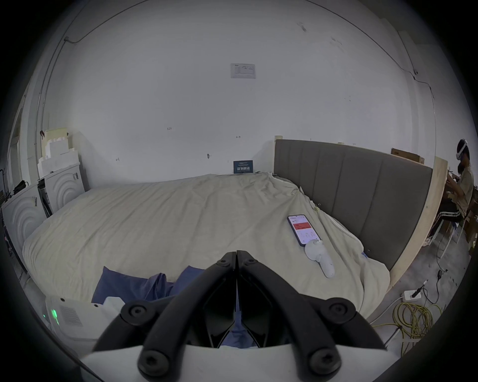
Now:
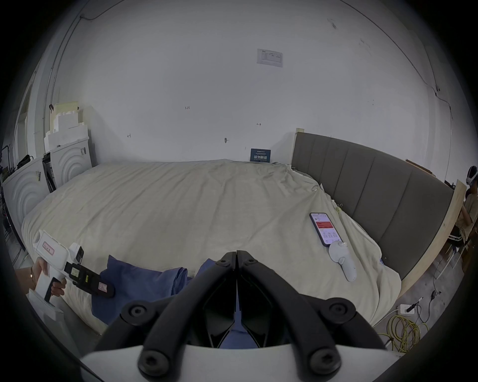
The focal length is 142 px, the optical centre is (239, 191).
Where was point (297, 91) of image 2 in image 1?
[272, 100]
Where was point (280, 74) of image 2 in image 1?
[254, 85]
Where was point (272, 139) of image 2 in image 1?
[252, 150]
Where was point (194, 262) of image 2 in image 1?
[177, 270]
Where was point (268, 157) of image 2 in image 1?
[250, 167]
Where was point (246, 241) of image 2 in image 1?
[224, 248]
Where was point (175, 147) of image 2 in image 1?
[161, 167]
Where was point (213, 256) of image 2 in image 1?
[194, 263]
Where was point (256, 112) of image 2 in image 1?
[234, 125]
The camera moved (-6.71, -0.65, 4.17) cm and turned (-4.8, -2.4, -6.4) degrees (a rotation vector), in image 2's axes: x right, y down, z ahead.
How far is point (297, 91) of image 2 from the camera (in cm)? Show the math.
In image 1: (272, 100)
Lens distortion: too large to triangulate
Depth ≈ 96.9 cm
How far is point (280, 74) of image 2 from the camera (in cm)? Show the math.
In image 1: (254, 85)
Lens distortion: too large to triangulate
Depth ≈ 90.1 cm
